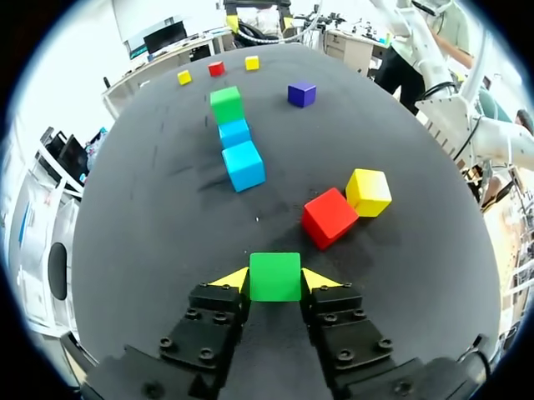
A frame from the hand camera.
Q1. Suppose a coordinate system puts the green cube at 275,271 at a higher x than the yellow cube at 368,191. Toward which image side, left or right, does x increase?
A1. left

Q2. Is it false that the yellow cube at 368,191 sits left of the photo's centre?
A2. yes

